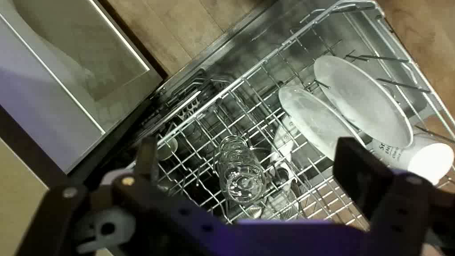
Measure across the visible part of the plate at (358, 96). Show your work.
Real size ≈ 19.2 cm
Edge pixels: (317, 58), (409, 144)
Apparent size = sqrt((409 - 317)^2 + (144 - 58)^2) = 126 px
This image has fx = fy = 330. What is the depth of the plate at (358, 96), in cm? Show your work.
Depth = focal length * real size / apparent size = 330 * 19.2 / 126 = 50.3 cm
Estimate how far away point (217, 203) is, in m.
0.705
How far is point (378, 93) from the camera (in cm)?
47.3
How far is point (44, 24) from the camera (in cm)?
64.9
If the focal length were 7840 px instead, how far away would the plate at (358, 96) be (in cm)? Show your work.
Depth = focal length * real size / apparent size = 7840 * 19.2 / 126 = 1194.7 cm
